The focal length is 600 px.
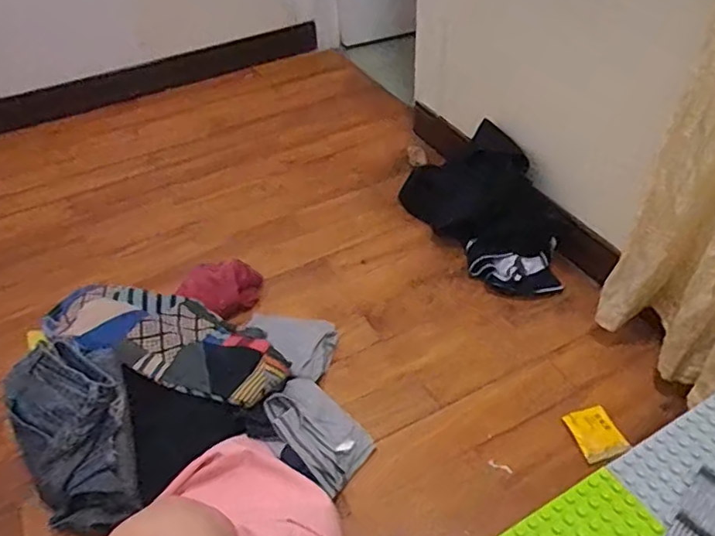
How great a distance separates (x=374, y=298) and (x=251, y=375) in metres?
0.338

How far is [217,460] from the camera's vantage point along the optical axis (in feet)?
2.902

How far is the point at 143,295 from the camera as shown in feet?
3.520

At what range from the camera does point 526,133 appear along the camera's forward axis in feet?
4.119

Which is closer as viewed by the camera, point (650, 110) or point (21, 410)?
point (21, 410)

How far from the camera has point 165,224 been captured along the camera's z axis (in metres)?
1.366

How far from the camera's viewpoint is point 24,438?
94.2 centimetres

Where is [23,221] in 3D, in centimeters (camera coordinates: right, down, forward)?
(-80.7, -11.2, 144.4)

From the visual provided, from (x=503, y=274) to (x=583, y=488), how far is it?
0.640 metres

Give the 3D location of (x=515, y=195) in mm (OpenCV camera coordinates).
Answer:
(325, -149, 1225)

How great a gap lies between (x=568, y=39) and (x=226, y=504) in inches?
40.55

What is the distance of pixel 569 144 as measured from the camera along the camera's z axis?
1197 mm

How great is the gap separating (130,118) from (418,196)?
874 millimetres

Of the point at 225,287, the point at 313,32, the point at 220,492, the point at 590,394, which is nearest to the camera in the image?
the point at 220,492

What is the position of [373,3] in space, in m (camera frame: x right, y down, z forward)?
(0.051, -0.840, 1.903)

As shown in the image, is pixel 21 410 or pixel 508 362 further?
pixel 508 362

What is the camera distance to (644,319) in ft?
3.558

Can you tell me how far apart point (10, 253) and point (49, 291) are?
0.142 m

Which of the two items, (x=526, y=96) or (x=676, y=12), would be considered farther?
(x=526, y=96)

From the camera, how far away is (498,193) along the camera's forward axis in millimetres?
1250

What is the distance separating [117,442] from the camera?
89.4 cm

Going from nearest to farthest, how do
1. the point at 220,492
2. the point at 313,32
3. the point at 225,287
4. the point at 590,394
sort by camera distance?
the point at 220,492 → the point at 590,394 → the point at 225,287 → the point at 313,32
